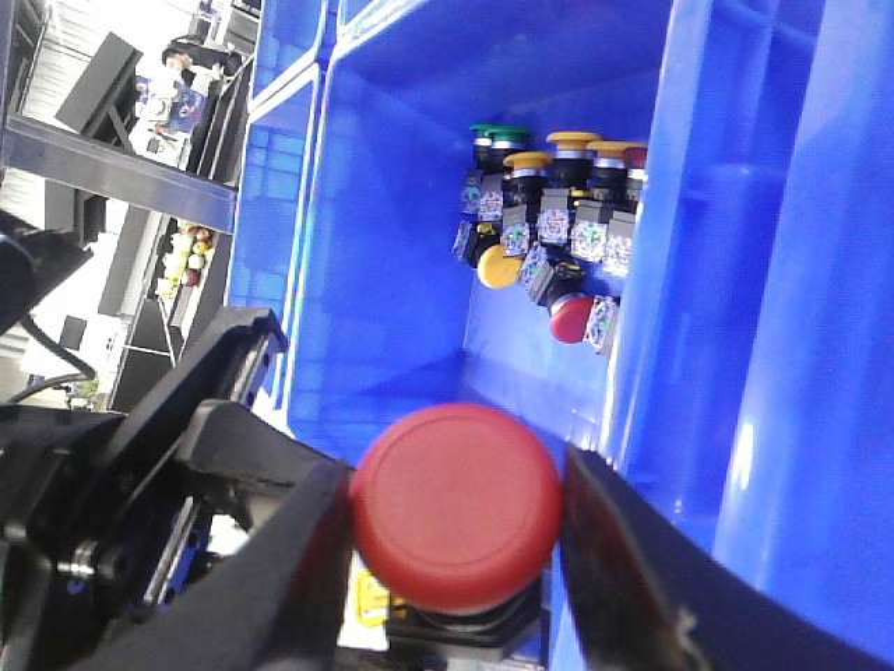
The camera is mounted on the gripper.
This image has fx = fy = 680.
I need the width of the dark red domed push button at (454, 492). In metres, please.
0.03 m
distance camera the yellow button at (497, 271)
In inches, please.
21 in
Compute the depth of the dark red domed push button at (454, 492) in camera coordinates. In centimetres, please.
11 cm
